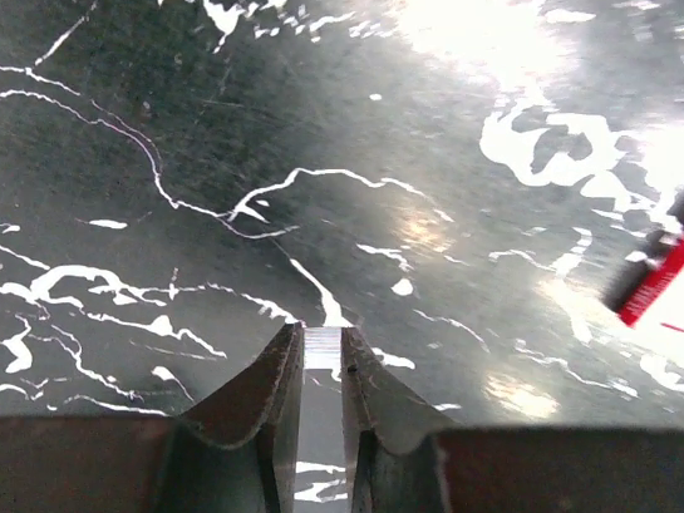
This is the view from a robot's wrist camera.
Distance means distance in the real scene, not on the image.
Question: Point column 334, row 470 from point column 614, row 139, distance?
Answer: About 166 mm

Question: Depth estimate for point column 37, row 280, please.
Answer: About 149 mm

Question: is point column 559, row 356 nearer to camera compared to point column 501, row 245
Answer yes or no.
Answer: No

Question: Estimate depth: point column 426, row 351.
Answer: About 183 mm

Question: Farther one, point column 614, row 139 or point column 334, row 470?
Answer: Point column 334, row 470

